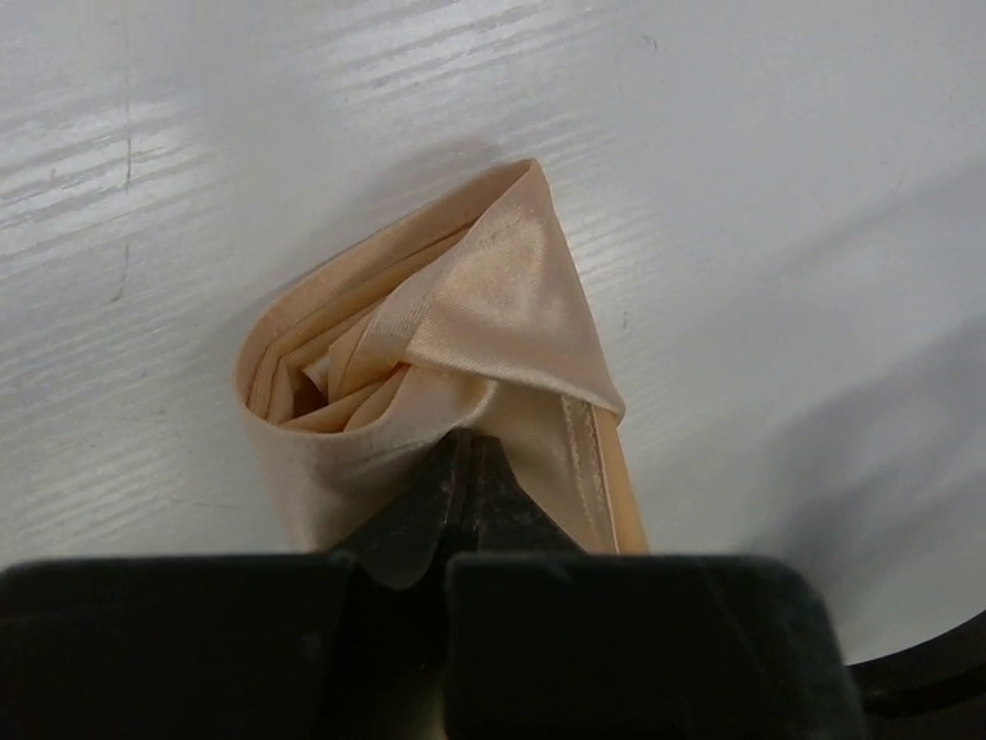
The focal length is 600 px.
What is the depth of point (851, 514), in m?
0.23
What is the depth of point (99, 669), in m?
0.03
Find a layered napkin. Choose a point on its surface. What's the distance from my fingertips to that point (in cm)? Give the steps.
Where the fingertips would meet: at (473, 444), depth ≈ 14.9 cm
Layered napkin: at (450, 322), depth ≈ 12.4 cm
Forward = object depth - fingertip depth = 12.4 - 14.9 = -2.5 cm
Right of the fingertips ≈ -0.4 cm
Down from the fingertips ≈ -2.8 cm
Total distance = √(forward² + right² + down²) = √((-2.5)² + (-0.4)² + (-2.8)²) = 3.8 cm
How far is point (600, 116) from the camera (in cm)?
13.8
